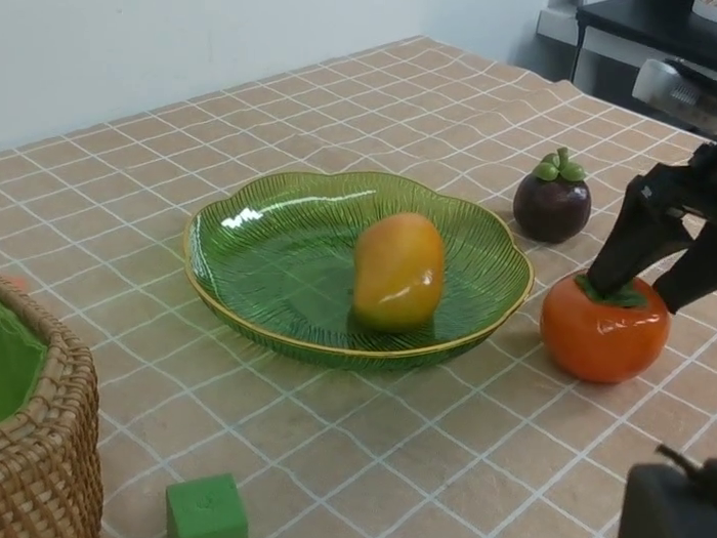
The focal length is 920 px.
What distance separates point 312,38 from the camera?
1.083 meters

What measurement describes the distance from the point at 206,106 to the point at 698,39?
2.456 feet

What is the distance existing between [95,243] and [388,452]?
30.6cm

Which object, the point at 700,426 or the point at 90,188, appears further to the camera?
the point at 90,188

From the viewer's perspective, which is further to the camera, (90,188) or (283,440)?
(90,188)

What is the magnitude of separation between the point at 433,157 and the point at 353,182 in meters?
0.180

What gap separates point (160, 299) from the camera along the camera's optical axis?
0.665 meters

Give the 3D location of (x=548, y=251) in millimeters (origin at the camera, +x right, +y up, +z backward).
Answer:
(162, 15, -799)

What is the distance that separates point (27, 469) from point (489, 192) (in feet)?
1.956

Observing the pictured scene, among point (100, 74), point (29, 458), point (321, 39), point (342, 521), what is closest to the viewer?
point (29, 458)

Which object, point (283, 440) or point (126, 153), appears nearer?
point (283, 440)

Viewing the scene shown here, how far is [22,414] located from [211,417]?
21.4 cm

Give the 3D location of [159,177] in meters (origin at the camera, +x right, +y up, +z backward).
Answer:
(-0.179, 0.082, -0.826)

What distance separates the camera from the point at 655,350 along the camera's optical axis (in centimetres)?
60.8

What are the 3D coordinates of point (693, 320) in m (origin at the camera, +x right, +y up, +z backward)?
(0.258, -0.040, -0.722)

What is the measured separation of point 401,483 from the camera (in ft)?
1.771

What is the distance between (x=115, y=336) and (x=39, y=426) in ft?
0.859

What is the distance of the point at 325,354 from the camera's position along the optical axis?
58.5 cm

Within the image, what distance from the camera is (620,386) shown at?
644mm

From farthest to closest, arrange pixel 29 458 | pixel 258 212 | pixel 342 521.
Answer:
pixel 258 212
pixel 342 521
pixel 29 458

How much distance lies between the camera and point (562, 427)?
0.600m

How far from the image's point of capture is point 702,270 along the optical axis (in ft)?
1.971

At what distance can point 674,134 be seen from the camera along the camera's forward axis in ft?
3.393
